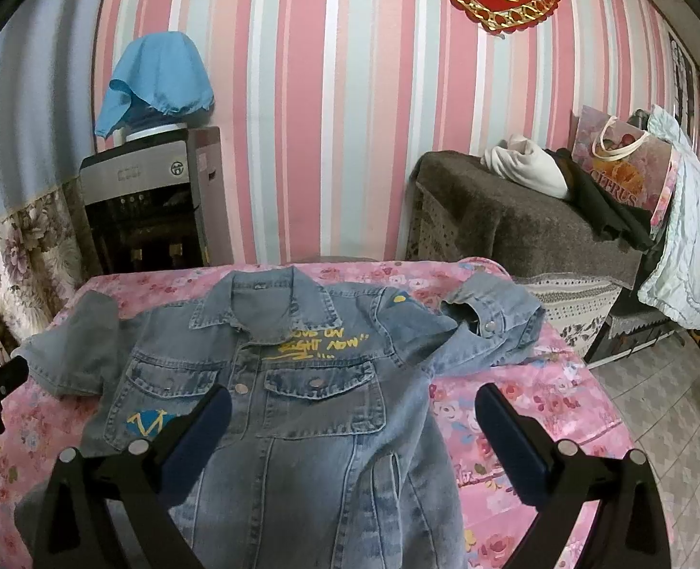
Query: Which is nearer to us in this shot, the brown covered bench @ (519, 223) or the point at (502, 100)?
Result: the brown covered bench @ (519, 223)
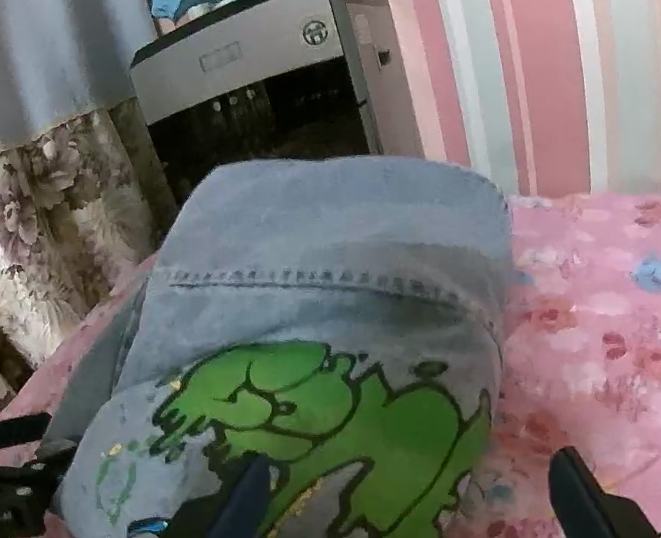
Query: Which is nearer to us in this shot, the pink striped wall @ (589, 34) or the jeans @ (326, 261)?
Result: the jeans
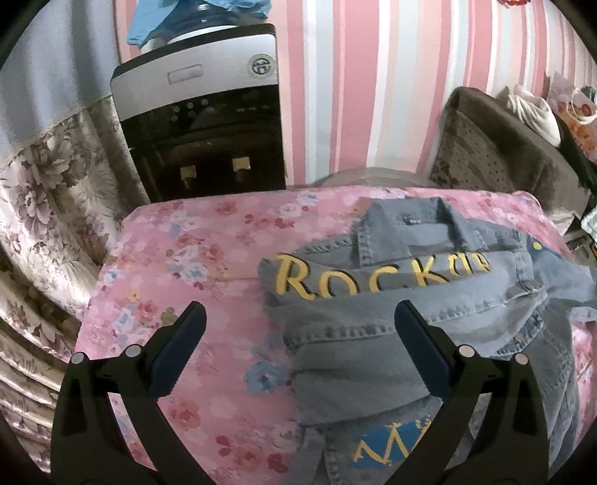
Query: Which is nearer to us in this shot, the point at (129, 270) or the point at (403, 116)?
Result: the point at (129, 270)
